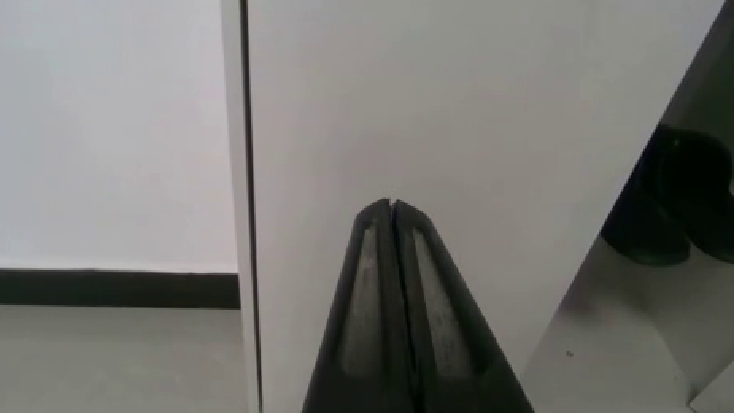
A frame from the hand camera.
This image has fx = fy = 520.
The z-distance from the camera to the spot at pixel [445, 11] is 21.9 centimeters.
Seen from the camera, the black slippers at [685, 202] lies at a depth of 42.9 centimeters.
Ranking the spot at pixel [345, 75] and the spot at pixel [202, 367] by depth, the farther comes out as the spot at pixel [202, 367].
